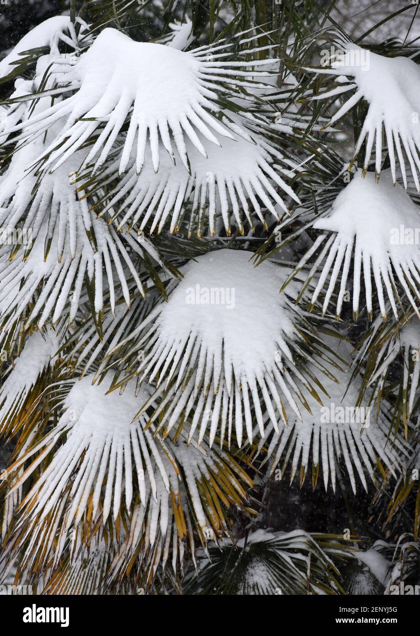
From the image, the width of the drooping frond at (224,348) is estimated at 0.61 m.
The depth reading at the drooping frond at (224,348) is 2.11 m.
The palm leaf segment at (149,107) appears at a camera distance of 1.88 m.
